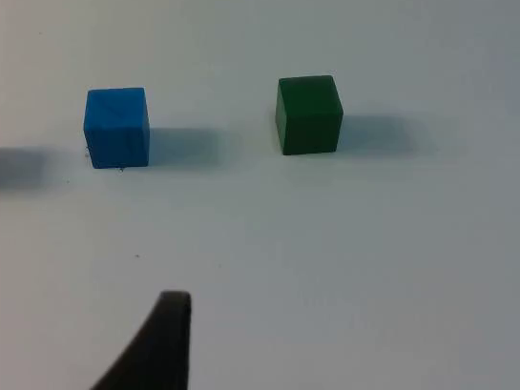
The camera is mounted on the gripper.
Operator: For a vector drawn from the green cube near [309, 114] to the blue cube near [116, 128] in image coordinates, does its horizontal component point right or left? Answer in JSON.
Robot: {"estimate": "left"}
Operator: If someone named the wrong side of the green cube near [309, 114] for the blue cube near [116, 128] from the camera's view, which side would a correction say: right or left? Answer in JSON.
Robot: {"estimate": "left"}
